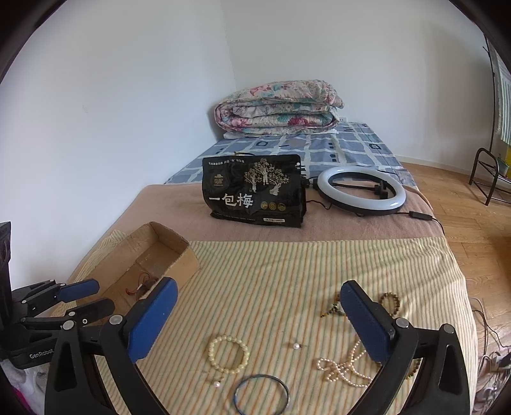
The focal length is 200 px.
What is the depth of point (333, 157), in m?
0.721
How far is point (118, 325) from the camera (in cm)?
5.8
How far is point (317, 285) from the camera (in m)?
0.292
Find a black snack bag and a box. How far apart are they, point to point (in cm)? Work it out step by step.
Black snack bag: pixel (251, 189), depth ≈ 42.1 cm
Box: pixel (153, 250), depth ≈ 41.3 cm
Difference across the image ≈ 26.7 cm
Depth difference = 42.1 − 41.3 = 0.8 cm
Total distance = √(difference across the image² + depth difference²) = √(26.7² + 0.8²) = 26.7 cm
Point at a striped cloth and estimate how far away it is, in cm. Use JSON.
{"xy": [267, 294], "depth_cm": 29.9}
